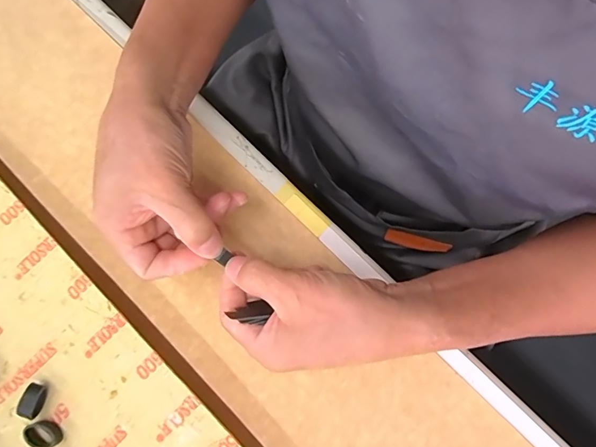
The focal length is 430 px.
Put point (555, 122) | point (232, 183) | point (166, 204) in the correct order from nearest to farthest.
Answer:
point (555, 122) < point (166, 204) < point (232, 183)

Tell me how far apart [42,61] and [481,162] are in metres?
0.336

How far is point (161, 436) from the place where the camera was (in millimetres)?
274

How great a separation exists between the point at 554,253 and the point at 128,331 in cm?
28.5

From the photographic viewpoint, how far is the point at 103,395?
27.9 centimetres

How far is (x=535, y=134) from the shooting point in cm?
20.0

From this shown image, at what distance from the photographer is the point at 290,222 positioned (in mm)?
320

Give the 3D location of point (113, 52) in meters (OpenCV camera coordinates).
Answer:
(-0.148, -0.137, 0.343)

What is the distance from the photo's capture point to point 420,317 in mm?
239

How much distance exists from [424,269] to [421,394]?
0.704ft

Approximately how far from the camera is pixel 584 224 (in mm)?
289

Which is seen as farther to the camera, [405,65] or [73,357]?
[73,357]

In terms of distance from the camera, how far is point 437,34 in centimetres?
19.3

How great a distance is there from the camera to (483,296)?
0.859 feet

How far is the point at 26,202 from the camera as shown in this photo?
0.304 metres

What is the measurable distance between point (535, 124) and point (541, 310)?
0.127m

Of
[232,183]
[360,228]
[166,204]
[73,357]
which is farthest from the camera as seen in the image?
[360,228]

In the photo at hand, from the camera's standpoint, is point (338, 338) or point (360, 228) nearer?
point (338, 338)

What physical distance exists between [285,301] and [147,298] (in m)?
0.127

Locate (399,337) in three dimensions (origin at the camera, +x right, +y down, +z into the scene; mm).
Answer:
(56, 63, 236)

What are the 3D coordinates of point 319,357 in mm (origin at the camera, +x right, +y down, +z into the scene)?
(12, 74, 238)

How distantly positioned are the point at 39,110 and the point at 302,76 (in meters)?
0.207
